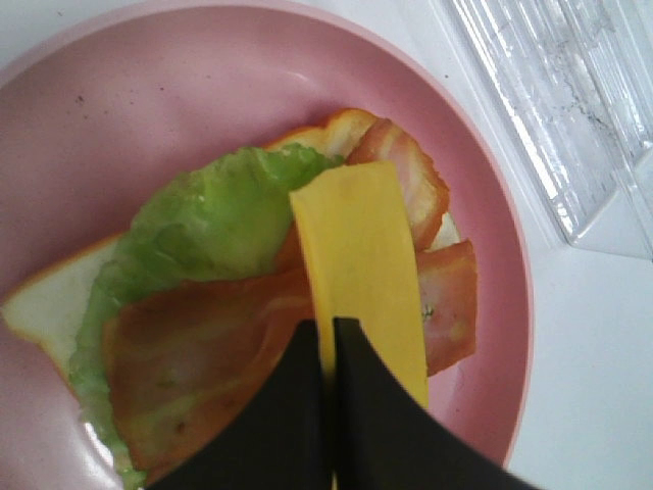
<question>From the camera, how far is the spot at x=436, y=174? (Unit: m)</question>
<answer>Close to 0.18 m.</answer>
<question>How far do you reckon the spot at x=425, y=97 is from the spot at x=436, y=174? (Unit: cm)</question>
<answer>approx 3 cm</answer>
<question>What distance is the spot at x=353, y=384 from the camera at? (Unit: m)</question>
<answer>0.09 m from the camera.</answer>
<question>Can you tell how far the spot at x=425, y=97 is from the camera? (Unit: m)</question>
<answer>It's roughly 0.18 m from the lens.</answer>
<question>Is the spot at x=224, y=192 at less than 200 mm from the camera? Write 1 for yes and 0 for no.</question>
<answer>1</answer>
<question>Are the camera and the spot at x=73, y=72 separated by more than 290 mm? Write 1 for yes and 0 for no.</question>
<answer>0</answer>
